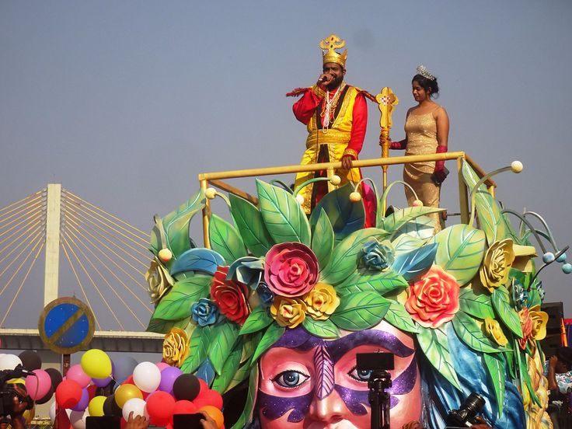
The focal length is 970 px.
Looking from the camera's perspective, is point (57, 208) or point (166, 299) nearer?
point (166, 299)

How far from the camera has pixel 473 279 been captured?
937cm

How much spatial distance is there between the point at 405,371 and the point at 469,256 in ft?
4.18

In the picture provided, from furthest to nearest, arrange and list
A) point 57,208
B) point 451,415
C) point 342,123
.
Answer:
point 57,208 → point 342,123 → point 451,415

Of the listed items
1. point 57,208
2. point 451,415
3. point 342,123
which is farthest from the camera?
point 57,208

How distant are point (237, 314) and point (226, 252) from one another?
0.71 m

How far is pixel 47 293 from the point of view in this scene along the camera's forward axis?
26.2 meters

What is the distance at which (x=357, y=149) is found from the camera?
35.6 ft

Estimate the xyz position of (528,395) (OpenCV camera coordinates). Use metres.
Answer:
(2.45, 1.82, 9.81)

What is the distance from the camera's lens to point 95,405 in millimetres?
9492

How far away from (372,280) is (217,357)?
175cm

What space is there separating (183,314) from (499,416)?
3.29m

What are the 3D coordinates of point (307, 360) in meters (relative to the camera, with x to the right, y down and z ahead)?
(0.20, 1.36, 9.06)

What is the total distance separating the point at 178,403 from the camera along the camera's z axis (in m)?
8.46

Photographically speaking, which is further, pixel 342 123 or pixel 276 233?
pixel 342 123

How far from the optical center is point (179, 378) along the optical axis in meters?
8.63

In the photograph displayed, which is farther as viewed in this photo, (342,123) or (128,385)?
(342,123)

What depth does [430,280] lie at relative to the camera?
913 cm

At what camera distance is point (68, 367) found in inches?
438

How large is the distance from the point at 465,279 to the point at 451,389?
41.6 inches

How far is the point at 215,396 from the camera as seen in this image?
8.79m

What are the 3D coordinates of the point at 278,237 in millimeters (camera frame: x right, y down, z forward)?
(-70, 218, 9273)

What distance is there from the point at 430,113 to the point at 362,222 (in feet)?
7.54
